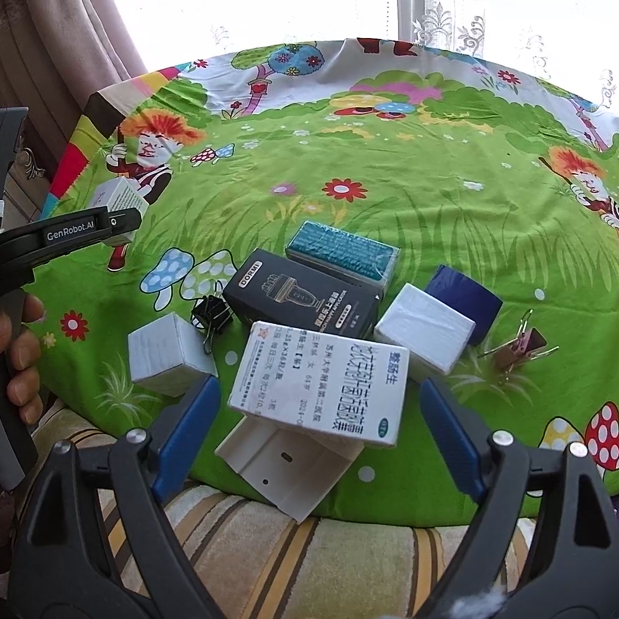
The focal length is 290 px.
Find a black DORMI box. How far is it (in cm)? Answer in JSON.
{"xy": [302, 295], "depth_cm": 16.0}
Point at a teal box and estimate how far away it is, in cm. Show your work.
Pixel: (343, 252)
Opposite edges: (296, 232), (392, 275)
Apparent span = √((392 − 296)² + (275 − 232)²) = 105 px
Actual span ≈ 7.0 cm
Distance = focal length × actual span ÷ apparent span = 290 × 7.0 ÷ 105 = 19.3 cm
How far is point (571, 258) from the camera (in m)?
0.193
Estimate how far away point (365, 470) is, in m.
0.145
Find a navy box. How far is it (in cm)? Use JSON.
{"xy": [464, 297], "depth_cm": 16.3}
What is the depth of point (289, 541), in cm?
10.8
